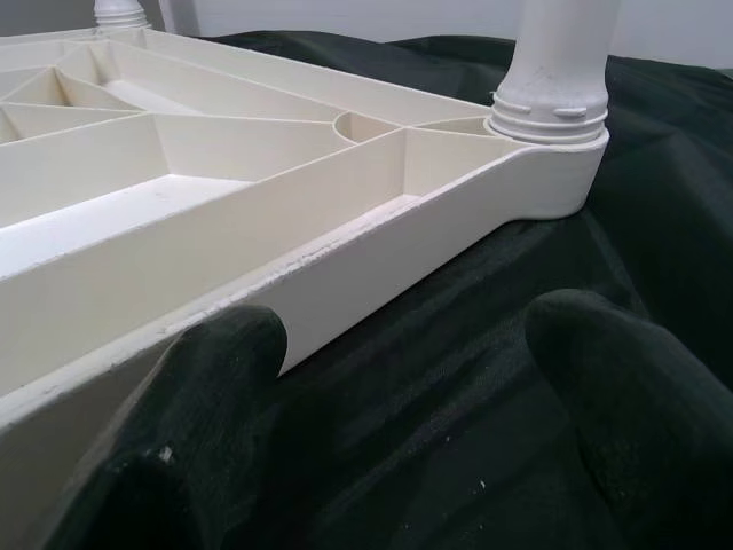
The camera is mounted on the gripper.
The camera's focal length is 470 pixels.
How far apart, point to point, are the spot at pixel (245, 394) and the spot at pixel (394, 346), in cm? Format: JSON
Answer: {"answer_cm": 6.5}
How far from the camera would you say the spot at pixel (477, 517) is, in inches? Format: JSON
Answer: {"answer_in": 3.8}
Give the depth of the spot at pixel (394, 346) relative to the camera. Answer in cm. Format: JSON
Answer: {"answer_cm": 13.9}
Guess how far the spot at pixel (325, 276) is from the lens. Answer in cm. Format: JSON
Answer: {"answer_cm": 12.7}
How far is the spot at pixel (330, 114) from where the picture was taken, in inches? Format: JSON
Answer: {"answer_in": 9.5}
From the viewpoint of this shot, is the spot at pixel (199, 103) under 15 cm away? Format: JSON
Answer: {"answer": false}
